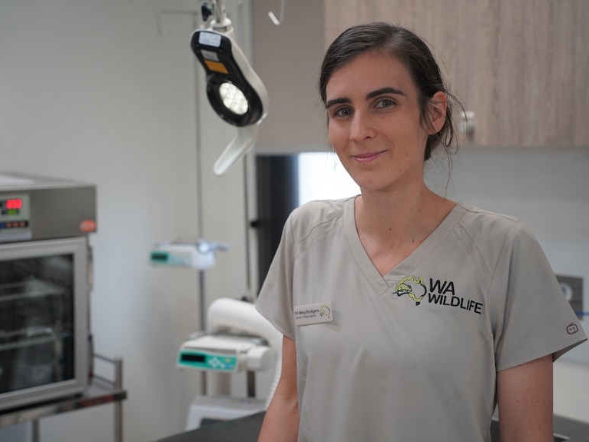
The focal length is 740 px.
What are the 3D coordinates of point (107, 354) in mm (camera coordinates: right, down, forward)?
(-758, 543, 2991)

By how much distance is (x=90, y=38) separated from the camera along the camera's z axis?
287 cm

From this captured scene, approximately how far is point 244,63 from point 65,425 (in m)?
2.00

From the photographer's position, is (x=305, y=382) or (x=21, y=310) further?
(x=21, y=310)

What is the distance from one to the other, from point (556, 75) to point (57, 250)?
1.44 meters

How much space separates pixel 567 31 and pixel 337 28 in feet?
2.38

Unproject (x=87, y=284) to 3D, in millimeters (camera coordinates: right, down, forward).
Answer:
(-626, 190, 2224)

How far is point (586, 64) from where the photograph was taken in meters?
1.63

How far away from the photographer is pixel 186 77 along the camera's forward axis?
3.11m

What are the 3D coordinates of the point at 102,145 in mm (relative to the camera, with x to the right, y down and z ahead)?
(-762, -299, 2924)

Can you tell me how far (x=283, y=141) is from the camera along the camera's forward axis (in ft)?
9.79

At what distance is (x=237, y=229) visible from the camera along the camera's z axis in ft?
10.6

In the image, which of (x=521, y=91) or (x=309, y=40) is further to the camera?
(x=309, y=40)

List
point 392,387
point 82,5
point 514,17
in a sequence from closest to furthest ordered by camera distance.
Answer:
point 392,387
point 514,17
point 82,5

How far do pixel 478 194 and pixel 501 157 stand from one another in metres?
0.14

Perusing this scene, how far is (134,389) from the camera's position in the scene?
10.1 ft

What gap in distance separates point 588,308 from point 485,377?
1059mm

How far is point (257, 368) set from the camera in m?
2.18

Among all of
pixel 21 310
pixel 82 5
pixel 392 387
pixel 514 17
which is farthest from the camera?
pixel 82 5

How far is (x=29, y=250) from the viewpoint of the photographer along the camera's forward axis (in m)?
2.10

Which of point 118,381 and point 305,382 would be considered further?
point 118,381

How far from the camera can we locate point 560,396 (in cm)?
181

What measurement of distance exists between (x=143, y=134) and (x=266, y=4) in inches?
29.1
